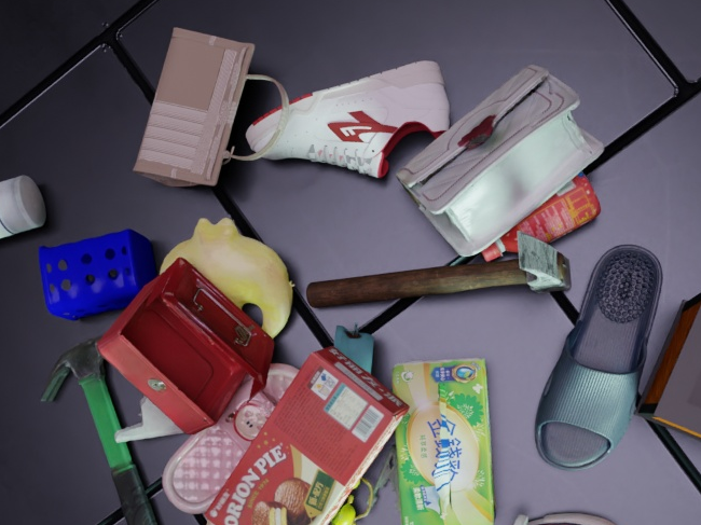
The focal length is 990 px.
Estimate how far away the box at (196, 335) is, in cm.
111.6
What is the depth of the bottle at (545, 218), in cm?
111.0
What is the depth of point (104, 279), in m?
1.146
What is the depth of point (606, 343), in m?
1.042
